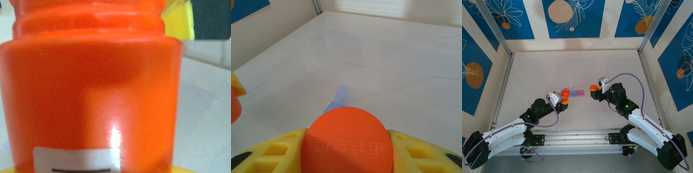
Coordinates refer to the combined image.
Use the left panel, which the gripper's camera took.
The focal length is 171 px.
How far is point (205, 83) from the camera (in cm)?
47.6
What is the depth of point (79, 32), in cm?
4.6
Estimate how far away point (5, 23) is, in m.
0.571
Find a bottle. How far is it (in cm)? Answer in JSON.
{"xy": [90, 99], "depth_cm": 4.6}
